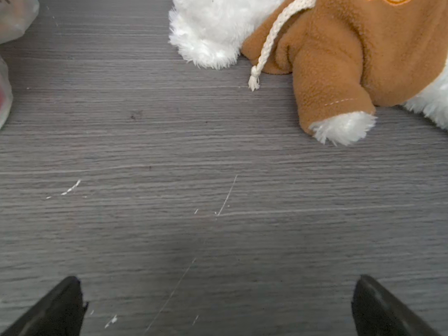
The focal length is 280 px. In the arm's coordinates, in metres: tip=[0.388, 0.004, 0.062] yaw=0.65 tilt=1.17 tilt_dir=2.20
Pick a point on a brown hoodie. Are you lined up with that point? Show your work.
Brown hoodie: pixel (363, 48)
Spot straight below the gripper: (219, 316)
Offset right in the picture ≈ 0.086 m
Offset up in the picture ≈ 0.127 m
Picture right, in the arm's axes = (cos(yaw), sin(yaw)) = (cos(0.65), sin(0.65)) = (0.796, 0.605)
Picture up, in the arm's axes = (-sin(yaw), cos(yaw)) = (-0.605, 0.796)
Move = offset right × picture right + offset up × picture up = 0.086 × (0.796, 0.605) + 0.127 × (-0.605, 0.796) = (-0.008, 0.153) m
Target = tip + move = (0.388, 0.004) + (-0.008, 0.153) = (0.380, 0.157) m
Distance to move = √((-0.008)² + 0.153²) = 0.153 m
Lined up (within 0.02 m)? 0.153 ≥ 0.02, so no
